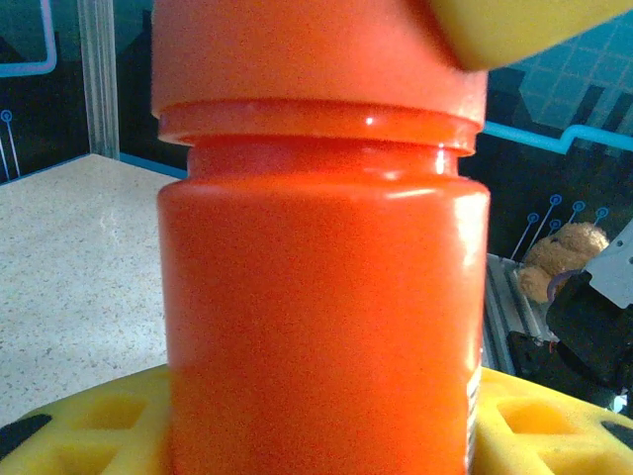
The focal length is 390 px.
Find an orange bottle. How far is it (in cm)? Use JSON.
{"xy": [316, 298], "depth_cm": 4.5}
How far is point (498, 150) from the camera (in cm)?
59.7
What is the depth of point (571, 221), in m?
0.619
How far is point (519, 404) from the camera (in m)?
0.065
